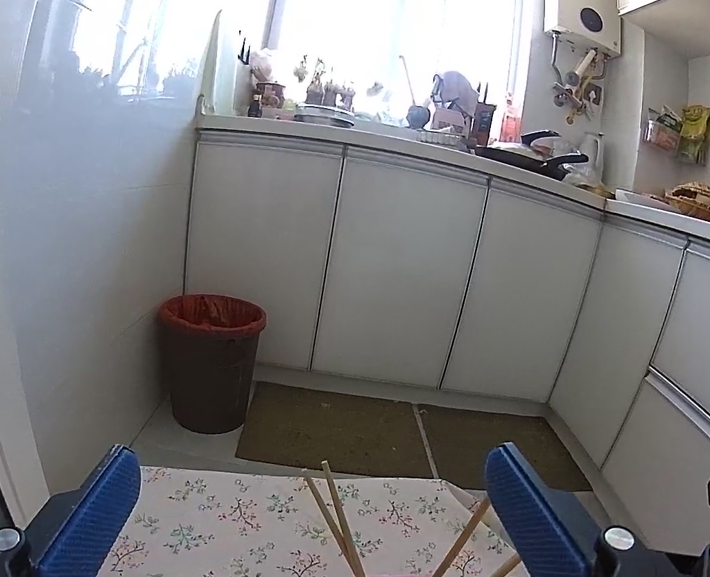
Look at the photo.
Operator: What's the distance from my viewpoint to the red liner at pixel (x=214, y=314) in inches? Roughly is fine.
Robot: approx. 44 inches
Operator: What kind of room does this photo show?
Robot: It shows a kitchen with pale cabinets along the walls.
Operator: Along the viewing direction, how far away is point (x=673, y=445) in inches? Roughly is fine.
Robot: approx. 28 inches
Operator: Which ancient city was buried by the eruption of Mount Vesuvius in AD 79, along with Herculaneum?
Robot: Pompeii
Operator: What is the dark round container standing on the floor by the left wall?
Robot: A trash can
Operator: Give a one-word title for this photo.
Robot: Kitchen
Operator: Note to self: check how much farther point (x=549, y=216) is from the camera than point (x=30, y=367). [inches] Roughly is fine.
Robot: approx. 27 inches
